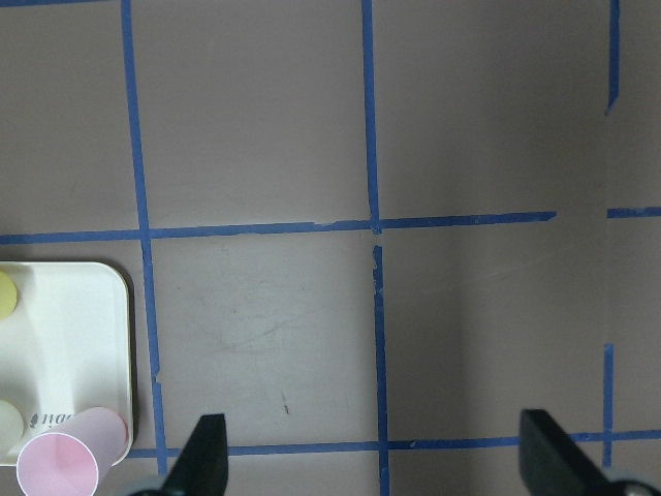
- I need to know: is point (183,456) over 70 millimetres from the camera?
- yes
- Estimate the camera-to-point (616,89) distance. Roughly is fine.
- 480 millimetres or so.
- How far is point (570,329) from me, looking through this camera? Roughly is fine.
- Somewhere near 504 millimetres.
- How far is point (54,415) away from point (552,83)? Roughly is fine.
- Estimated: 627 millimetres.
